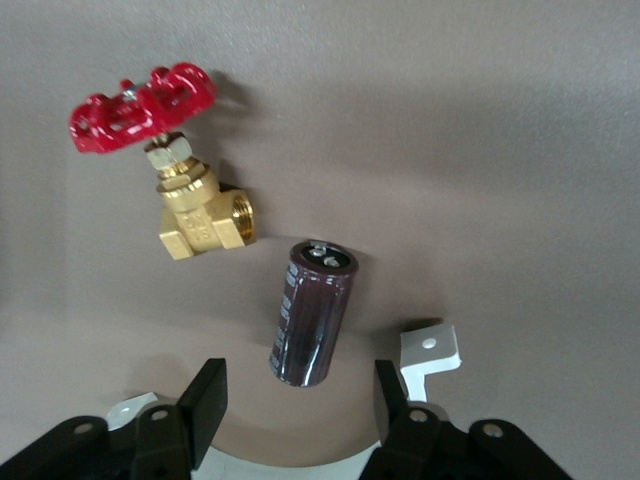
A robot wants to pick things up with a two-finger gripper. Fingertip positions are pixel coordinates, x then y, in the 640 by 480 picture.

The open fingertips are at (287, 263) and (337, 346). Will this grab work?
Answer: No

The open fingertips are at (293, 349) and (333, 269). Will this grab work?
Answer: No

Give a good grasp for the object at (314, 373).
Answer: [[262, 295], [365, 318]]

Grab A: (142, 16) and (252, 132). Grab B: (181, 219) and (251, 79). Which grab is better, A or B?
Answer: A

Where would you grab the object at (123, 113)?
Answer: [[56, 70], [261, 149]]

